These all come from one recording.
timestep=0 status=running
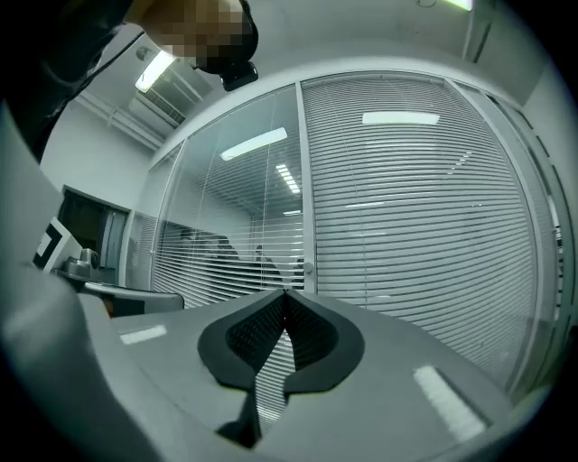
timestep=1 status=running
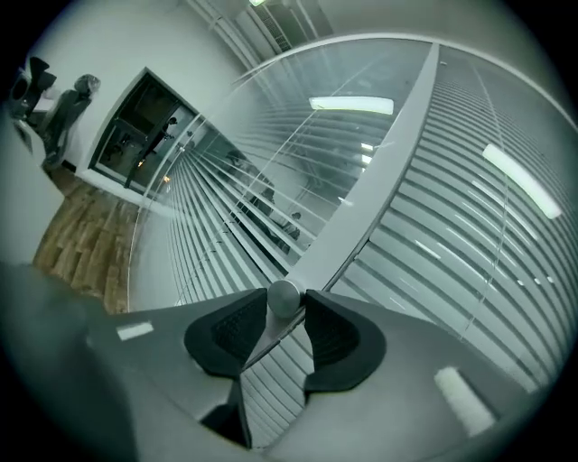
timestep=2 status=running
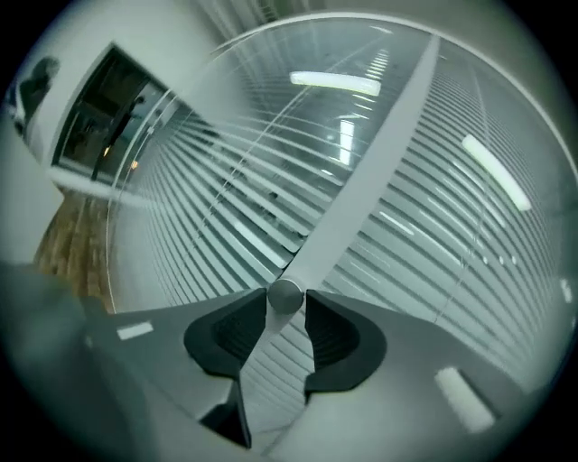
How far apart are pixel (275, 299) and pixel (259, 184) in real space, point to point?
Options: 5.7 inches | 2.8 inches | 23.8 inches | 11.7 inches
5.7 inches
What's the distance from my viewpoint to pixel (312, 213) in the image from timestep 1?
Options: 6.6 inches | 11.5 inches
6.6 inches
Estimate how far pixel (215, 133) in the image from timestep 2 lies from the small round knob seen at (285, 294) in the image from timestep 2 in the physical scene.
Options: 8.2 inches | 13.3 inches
13.3 inches
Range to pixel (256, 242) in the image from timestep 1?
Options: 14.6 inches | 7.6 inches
7.6 inches
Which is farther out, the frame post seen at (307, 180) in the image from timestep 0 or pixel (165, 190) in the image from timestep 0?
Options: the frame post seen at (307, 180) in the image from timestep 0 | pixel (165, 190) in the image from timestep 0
pixel (165, 190) in the image from timestep 0
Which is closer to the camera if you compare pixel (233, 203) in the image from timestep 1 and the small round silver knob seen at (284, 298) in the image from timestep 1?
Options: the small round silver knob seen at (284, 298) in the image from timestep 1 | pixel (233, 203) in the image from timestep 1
the small round silver knob seen at (284, 298) in the image from timestep 1
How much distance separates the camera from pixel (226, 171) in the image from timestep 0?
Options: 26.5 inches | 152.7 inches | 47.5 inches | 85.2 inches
26.5 inches
